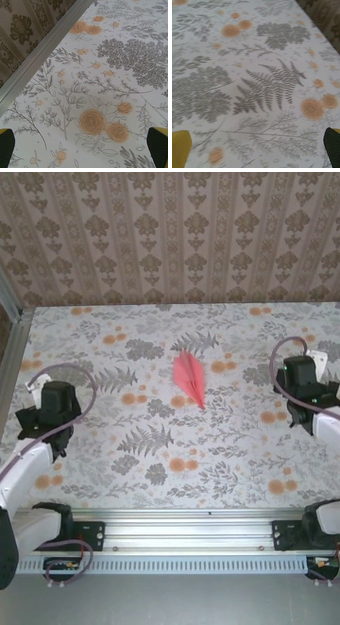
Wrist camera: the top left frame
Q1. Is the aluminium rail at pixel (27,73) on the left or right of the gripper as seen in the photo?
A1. left

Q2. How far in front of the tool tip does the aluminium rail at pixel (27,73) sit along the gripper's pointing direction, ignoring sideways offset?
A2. 7.7 inches

